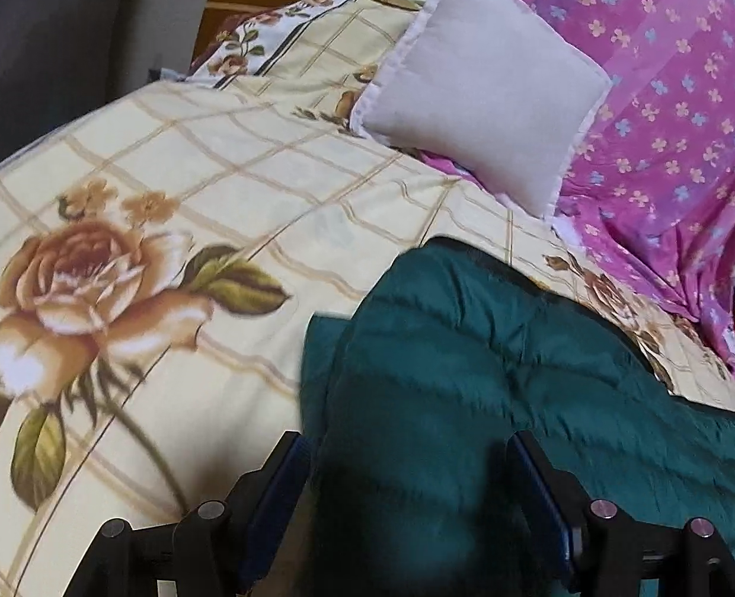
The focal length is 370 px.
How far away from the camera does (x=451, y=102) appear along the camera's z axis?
520 millimetres

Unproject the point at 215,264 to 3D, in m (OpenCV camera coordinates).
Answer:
(-0.111, -0.027, 0.251)

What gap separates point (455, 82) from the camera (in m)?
0.507

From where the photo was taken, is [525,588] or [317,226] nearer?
[525,588]

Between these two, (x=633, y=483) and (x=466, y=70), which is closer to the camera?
(x=633, y=483)

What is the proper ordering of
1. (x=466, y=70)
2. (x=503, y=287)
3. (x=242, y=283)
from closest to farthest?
(x=503, y=287) < (x=242, y=283) < (x=466, y=70)

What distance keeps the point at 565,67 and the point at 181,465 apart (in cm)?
75.9

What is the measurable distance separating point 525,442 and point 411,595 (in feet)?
0.184

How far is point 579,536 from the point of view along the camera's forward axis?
54mm

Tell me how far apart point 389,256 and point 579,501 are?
0.270m

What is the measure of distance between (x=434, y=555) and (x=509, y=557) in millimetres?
24

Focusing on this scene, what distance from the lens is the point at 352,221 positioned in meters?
0.338

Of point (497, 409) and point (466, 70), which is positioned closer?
point (497, 409)

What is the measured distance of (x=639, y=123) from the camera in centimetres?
59.4

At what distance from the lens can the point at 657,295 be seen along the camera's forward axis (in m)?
0.683

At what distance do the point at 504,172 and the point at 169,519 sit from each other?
65.1cm

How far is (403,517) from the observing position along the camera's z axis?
9.2 cm

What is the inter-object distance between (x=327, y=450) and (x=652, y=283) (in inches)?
36.35

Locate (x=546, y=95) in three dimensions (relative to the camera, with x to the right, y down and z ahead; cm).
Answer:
(29.6, -36.8, 51.3)

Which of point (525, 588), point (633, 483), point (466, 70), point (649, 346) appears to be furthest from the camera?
point (466, 70)

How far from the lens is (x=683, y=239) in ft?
2.277

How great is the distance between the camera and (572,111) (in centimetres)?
53.6

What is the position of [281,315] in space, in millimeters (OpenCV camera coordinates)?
(-57, 10, 238)
